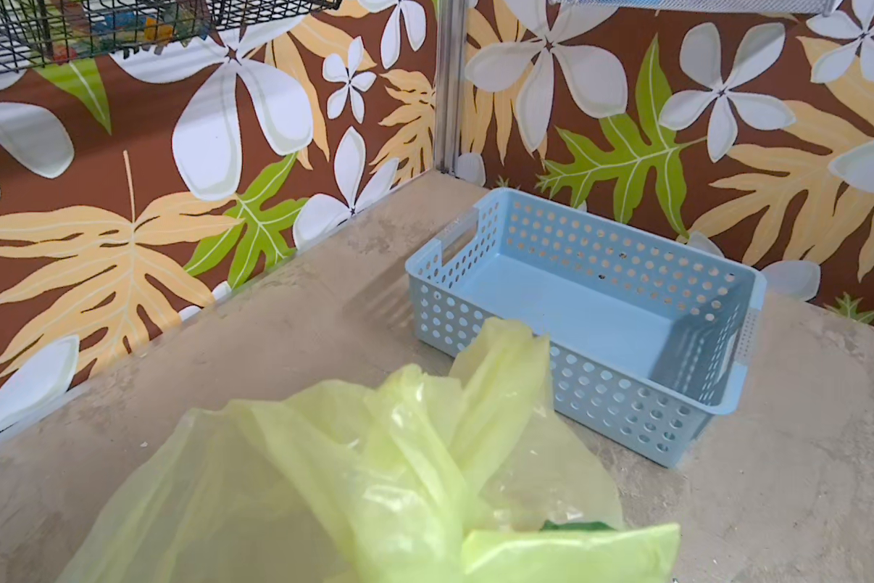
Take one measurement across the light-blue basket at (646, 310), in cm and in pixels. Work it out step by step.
True size: about 29.8 cm
Edge pixels: (406, 264), (744, 379)
Apparent size = sqrt((744 - 406)^2 + (379 - 264)^2) = 357 px
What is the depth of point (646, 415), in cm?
39.6
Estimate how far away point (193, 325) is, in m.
0.532
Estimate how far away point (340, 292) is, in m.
0.578
